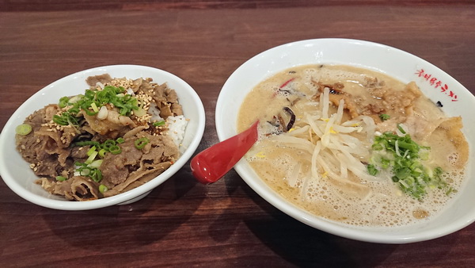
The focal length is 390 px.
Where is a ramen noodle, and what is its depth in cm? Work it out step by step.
Location: (355, 144)
Edge pixels: (239, 112), (462, 176)
Apparent size = √((462 − 239)² + (176 − 112)²) = 232 px
Real size ≈ 18.7 cm
Distance from the camera = focal length × real size / apparent size = 390 × 18.7 / 232 = 31.4 cm
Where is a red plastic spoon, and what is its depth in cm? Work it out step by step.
Location: (222, 156)
Edge pixels: (195, 177), (258, 123)
Apparent size = √((258 − 195)² + (177 − 123)²) = 83 px
Real size ≈ 6.0 cm
Distance from the camera = focal length × real size / apparent size = 390 × 6.0 / 83 = 28.2 cm
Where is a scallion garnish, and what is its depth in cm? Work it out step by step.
Location: (404, 163)
Edge pixels: (374, 138), (450, 192)
Apparent size = √((450 − 374)² + (192 − 138)²) = 93 px
Real size ≈ 7.1 cm
Distance from the camera = focal length × real size / apparent size = 390 × 7.1 / 93 = 29.8 cm
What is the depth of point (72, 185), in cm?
28.2
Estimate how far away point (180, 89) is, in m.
0.36
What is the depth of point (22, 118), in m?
0.33
